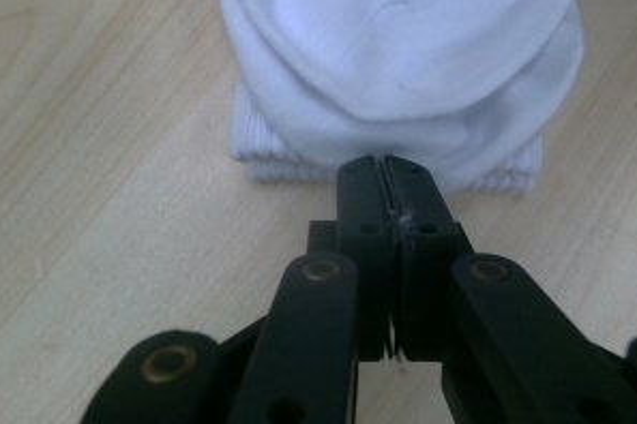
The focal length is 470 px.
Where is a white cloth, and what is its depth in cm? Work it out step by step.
Position in the image: (402, 20)
Edge pixels: (236, 50), (582, 50)
Apparent size = 582 - 236 = 346 px
Actual size ≈ 7.3 cm
Depth = focal length × actual size / apparent size = 470 × 7.3 / 346 = 9.9 cm
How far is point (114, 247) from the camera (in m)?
0.115
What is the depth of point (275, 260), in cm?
11.8
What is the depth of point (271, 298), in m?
0.117
